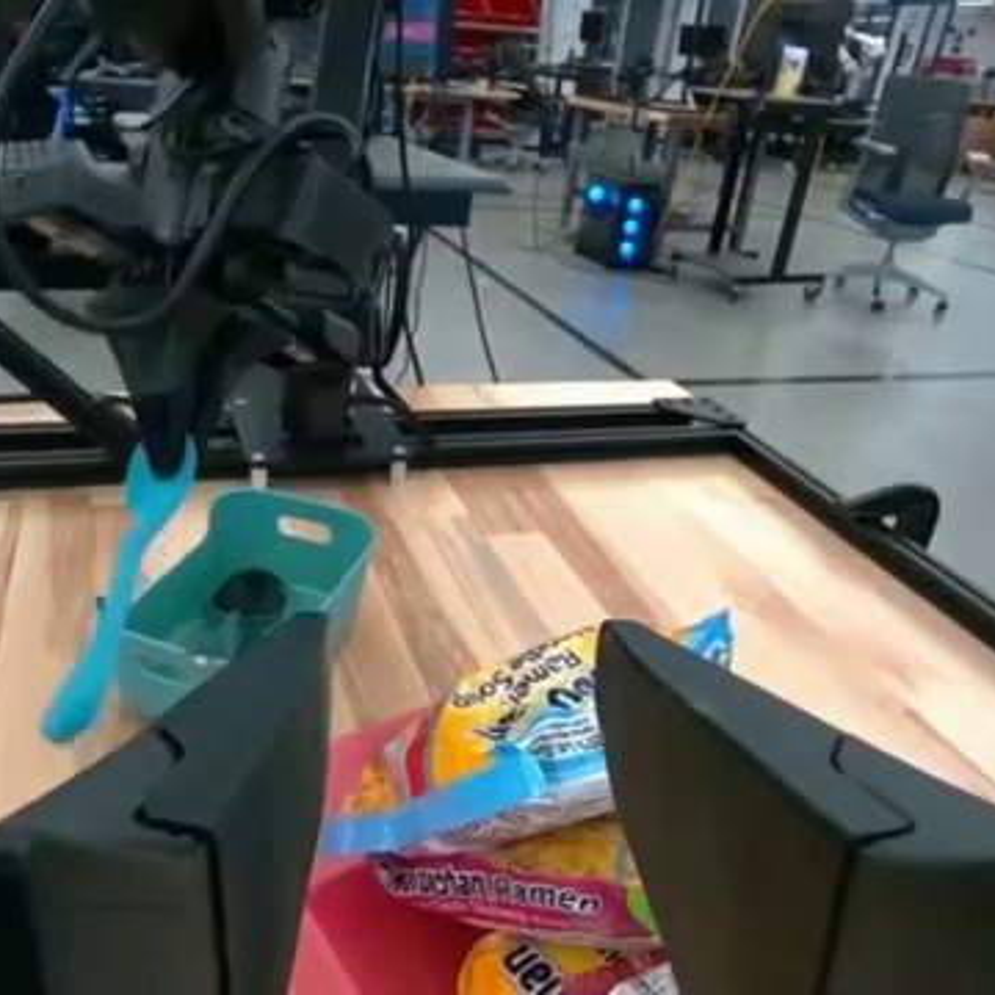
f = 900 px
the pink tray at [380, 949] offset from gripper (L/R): 0.013 meters to the left.
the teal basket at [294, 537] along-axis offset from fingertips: 0.396 meters.
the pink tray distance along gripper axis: 0.162 meters.
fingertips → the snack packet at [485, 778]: 0.175 meters.
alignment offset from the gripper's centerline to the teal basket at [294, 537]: 0.065 meters to the left; 0.150 meters down.
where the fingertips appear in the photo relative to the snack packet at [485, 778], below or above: Above.
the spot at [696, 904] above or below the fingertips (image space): Below.
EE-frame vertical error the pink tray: 0.220 meters down.
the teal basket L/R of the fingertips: Left.
